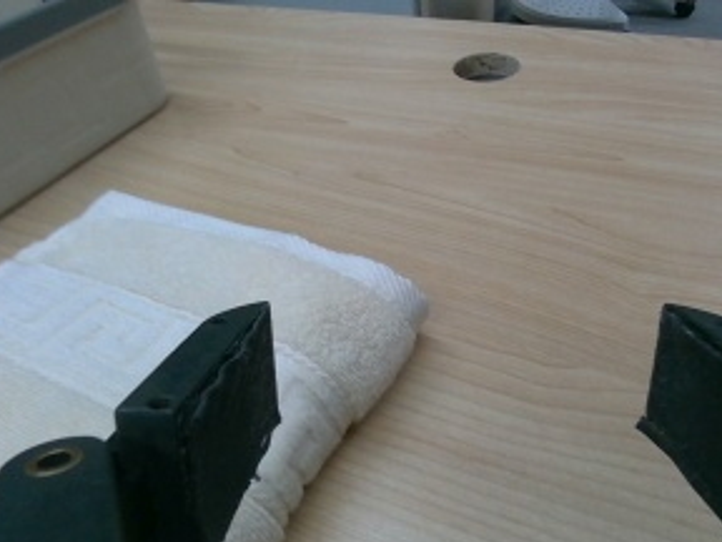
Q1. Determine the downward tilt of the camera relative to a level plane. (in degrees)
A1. Around 42 deg

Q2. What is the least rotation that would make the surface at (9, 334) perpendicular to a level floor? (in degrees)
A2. Around 84 deg

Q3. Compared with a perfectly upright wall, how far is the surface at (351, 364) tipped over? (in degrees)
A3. Around 45 deg

